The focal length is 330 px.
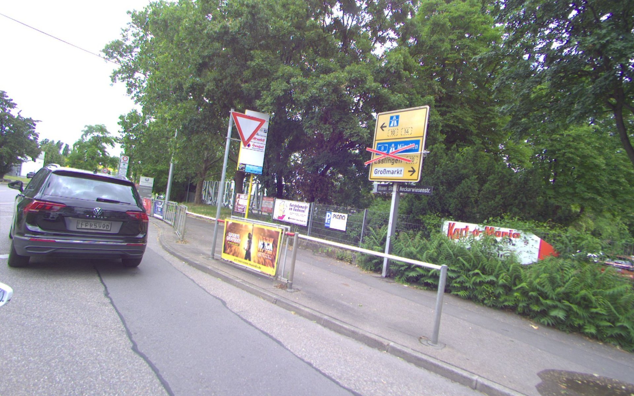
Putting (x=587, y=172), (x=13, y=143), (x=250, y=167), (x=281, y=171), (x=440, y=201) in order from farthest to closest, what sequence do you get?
(x=13, y=143) → (x=587, y=172) → (x=281, y=171) → (x=250, y=167) → (x=440, y=201)

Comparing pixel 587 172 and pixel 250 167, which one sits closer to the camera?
pixel 250 167

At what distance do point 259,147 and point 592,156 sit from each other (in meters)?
25.3

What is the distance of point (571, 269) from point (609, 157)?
26.7 m

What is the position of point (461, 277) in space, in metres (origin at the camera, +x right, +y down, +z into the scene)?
(3.00, 1.43, 6.82)

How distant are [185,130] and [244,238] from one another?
12353 mm

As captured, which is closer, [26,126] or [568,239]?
[568,239]

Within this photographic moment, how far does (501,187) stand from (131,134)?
1138 inches

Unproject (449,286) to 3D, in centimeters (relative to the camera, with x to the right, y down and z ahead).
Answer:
(285, 168, 710)

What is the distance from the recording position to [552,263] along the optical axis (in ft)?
19.4

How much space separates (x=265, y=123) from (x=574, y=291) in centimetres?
687

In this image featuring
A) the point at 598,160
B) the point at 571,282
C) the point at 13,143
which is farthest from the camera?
the point at 13,143

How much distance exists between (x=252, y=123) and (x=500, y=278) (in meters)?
6.16

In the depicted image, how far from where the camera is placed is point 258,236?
21.1ft

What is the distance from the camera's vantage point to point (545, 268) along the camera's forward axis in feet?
18.9

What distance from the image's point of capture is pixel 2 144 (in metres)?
44.9

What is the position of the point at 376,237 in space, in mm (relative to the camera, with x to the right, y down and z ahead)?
(1633, 835, 9107)

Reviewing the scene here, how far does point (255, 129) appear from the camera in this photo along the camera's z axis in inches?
304

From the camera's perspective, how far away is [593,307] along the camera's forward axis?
5204 mm

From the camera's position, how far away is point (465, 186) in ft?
25.0

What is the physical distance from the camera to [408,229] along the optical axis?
30.0 ft

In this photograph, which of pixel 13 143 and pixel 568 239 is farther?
pixel 13 143

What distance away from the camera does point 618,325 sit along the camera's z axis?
16.6ft
